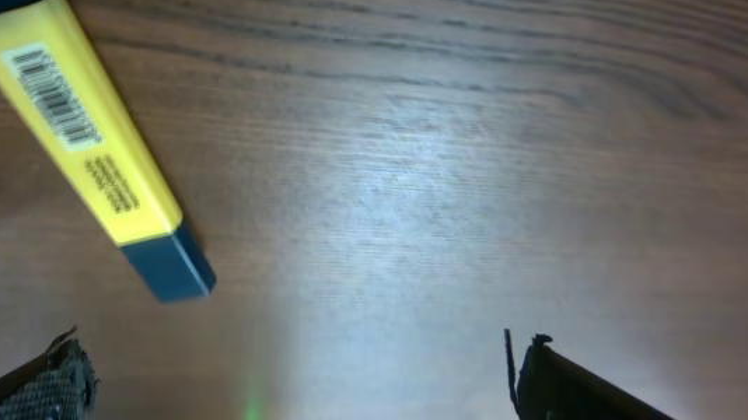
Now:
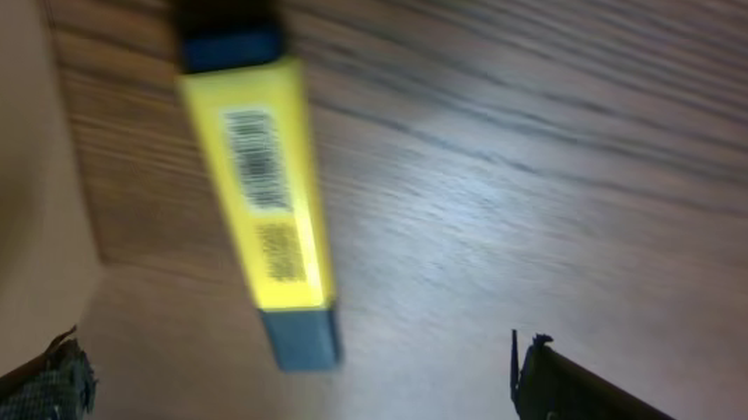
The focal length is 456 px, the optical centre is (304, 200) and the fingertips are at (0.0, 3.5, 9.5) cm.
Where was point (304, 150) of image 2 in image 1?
[95, 80]
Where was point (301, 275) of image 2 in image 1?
[135, 202]
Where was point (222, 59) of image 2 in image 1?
out of view
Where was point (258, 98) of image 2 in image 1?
[32, 37]
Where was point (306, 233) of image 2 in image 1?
[124, 159]
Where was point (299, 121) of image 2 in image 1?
[77, 51]
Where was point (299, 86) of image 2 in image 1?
[65, 18]
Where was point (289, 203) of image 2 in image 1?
[96, 133]
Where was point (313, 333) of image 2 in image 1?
[177, 261]
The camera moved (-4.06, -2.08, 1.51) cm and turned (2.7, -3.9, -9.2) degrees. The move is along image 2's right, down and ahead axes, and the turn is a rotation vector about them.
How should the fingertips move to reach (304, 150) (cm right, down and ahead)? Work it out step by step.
Match in image 1: (95, 80)
Lens distortion: small
Without the rotation = (95, 80) rotated by (-2.7, 3.9, 9.2) degrees = (153, 77)
Shift in x = 153 - 304 = -151 px
Pixels from centre = 153 - 304 = -151 px
Depth = (focal length * move right - pixels from centre * move ahead) / shift = (456 * (-4.06) - (-151) * 1.51) / (-151) = (-1851.36 - (-228.01)) / (-151) = -1623.35 / (-151) = 10.8 cm
Right of the camera = (x - centre x) * depth / focal length = (304 - 304) * 10.8 / 456 = 0.0 cm
Down from the camera = (y - centre y) * depth / focal length = (150 - 200) * 10.8 / 456 = -1.2 cm
Offset = (right, down, depth) - fingertips = (0.0, -1.2, 10.8) - (0.0, 3.5, 9.5) = (0.0, -4.7, 1.3) cm
Between the fingers? no
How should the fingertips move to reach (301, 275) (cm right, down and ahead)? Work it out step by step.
Match in image 1: (135, 202)
Lens distortion: small
Without the rotation = (135, 202) rotated by (-2.7, 3.9, 9.2) degrees = (169, 199)
Shift in x = 169 - 301 = -132 px
Pixels from centre = 169 - 304 = -135 px
Depth = (focal length * move right - pixels from centre * move ahead) / shift = (456 * (-4.06) - (-135) * 1.51) / (-132) = (-1851.36 - (-203.85)) / (-132) = -1647.51 / (-132) = 12.5 cm
Right of the camera = (x - centre x) * depth / focal length = (301 - 304) * 12.5 / 456 = -0.1 cm
Down from the camera = (y - centre y) * depth / focal length = (275 - 200) * 12.5 / 456 = 2.1 cm
Offset = (right, down, depth) - fingertips = (-0.1, 2.1, 12.5) - (0.0, 3.5, 9.5) = (-0.1, -1.4, 3.0) cm
Between the fingers? no
